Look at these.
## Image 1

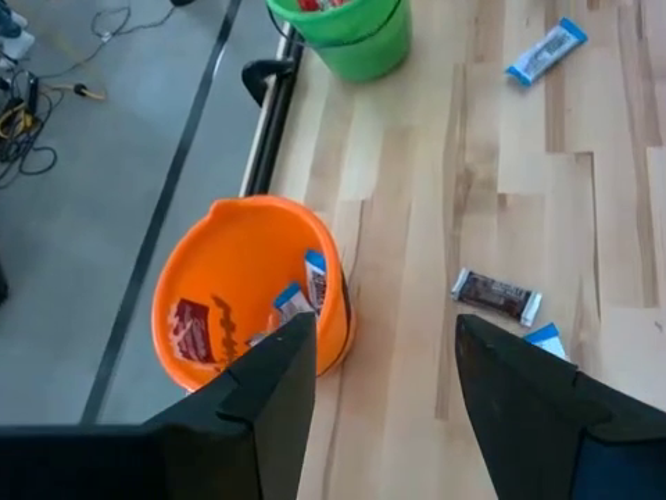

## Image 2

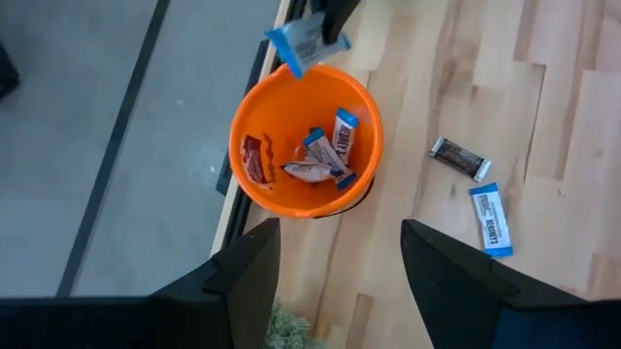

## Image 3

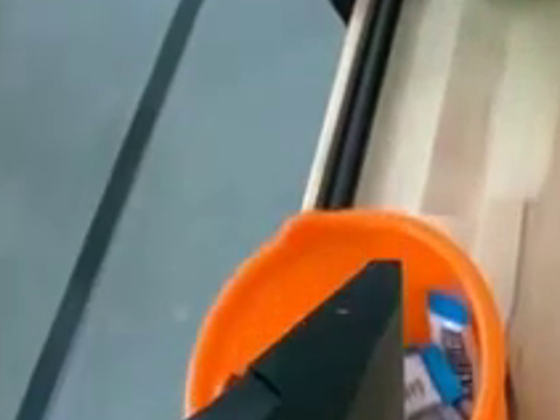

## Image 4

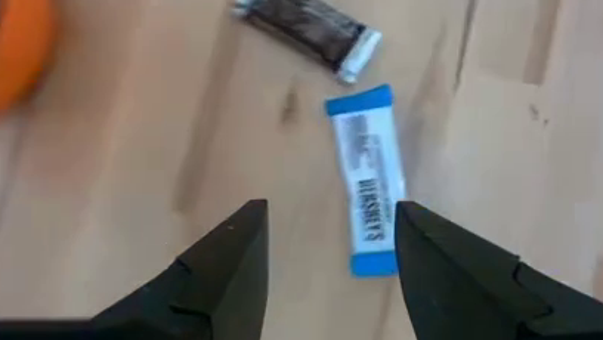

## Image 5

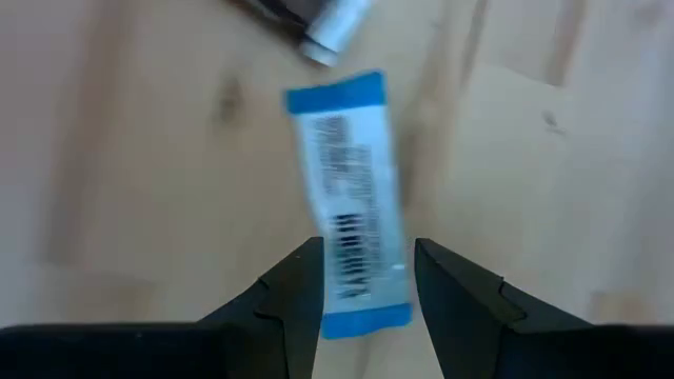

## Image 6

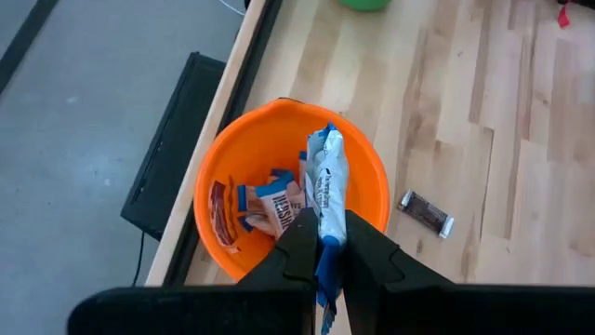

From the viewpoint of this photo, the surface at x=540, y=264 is 41.5 cm away.
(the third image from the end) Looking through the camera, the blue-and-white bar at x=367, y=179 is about 24.1 cm away.
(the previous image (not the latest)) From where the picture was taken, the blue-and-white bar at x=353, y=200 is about 11.8 cm away.
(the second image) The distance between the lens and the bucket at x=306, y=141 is 44.0 cm.
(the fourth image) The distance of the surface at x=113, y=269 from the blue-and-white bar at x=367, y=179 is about 14.2 cm.
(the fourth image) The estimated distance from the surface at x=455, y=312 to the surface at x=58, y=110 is 24.6 cm.
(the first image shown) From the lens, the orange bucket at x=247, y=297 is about 46.3 cm away.
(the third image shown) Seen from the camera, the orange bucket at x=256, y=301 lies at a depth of 48.6 cm.
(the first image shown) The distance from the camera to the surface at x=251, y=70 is 61.8 cm.
